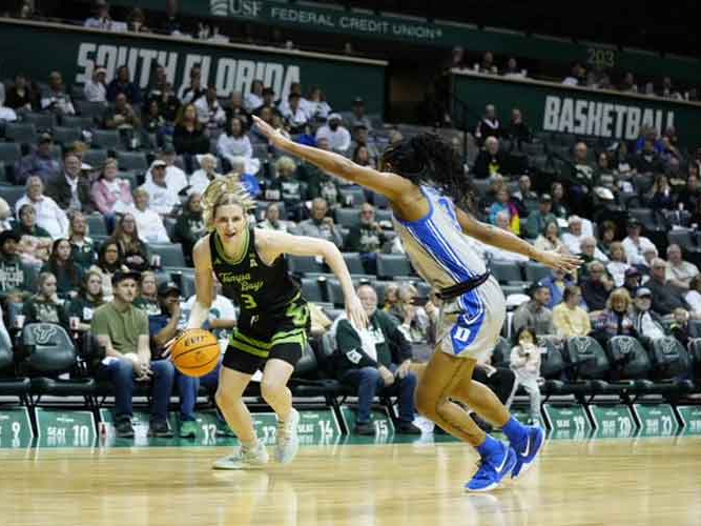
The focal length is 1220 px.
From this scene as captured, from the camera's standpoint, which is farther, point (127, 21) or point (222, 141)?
point (127, 21)

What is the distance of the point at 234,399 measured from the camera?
762 centimetres

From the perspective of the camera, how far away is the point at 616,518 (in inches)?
218

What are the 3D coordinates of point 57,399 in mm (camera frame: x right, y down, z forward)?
(-2738, 1271, 11379)

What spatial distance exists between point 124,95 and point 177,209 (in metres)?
3.28

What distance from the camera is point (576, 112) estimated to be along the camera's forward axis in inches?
1008

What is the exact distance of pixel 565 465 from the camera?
8607 mm

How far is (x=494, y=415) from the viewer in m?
6.99

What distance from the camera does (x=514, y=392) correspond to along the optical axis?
43.3 ft

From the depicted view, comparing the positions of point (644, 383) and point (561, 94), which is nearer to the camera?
point (644, 383)

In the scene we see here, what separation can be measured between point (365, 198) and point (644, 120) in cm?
1077

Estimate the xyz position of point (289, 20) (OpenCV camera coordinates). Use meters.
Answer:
(-1.16, -4.62, 23.31)

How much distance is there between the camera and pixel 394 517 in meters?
5.50

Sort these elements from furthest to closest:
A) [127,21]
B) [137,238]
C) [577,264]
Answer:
1. [127,21]
2. [137,238]
3. [577,264]

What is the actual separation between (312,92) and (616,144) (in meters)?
6.86

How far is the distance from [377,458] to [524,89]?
16920 mm

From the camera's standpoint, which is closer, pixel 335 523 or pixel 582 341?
pixel 335 523

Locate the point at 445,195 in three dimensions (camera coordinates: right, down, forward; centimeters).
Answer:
(52, -38, 677)

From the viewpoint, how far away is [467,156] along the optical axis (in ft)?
72.8

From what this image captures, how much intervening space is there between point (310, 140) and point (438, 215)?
1184 centimetres

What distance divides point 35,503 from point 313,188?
11.2 meters

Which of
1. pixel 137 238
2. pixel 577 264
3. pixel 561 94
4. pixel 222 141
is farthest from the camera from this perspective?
pixel 561 94

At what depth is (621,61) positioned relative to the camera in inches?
1077
